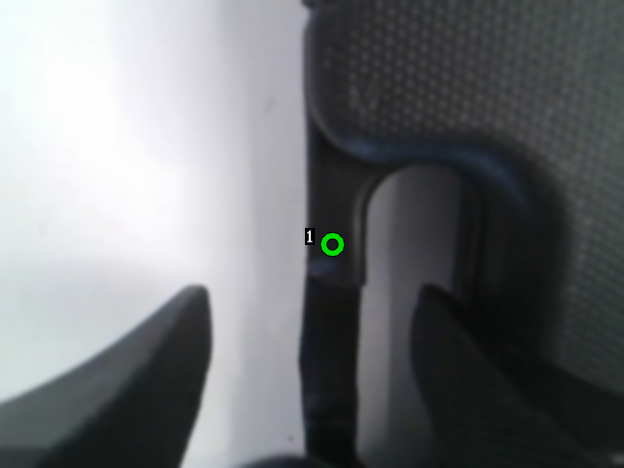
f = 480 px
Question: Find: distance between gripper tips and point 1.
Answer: approx. 2.7cm

